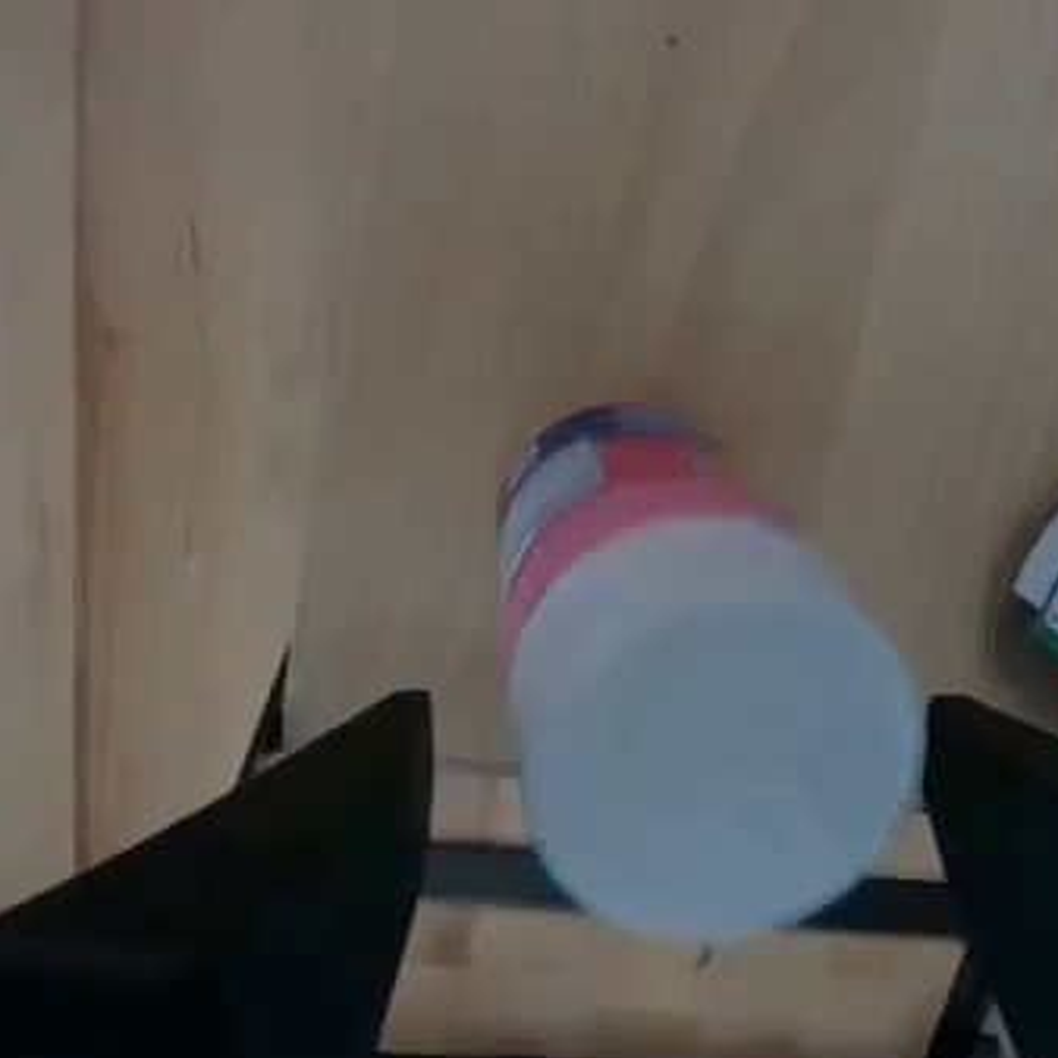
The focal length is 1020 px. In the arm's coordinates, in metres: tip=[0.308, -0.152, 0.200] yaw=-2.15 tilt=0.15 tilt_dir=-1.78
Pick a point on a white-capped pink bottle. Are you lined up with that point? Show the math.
White-capped pink bottle: pixel (676, 698)
Going straight down, the gripper lands at: (697, 752)
Error right in the image: about -0.005 m
Error up in the image: about 0.013 m
Image right, in the arm's axes = (cos(yaw), sin(yaw)) = (cos(-2.15), sin(-2.15)) = (-0.547, -0.837)
Image up, in the arm's axes = (-sin(yaw), cos(yaw)) = (0.837, -0.547)
Move = error right * image right + error up * image up = -0.005 * (-0.547, -0.837) + 0.013 * (0.837, -0.547) = (0.014, -0.003) m
Target = tip + move = (0.308, -0.152) + (0.014, -0.003) = (0.322, -0.155) m
Distance to move = sqrt(0.014^2 + (-0.003)^2) = 0.014 m
Lined up (within 0.02 m)? 0.014 < 0.02, so yes
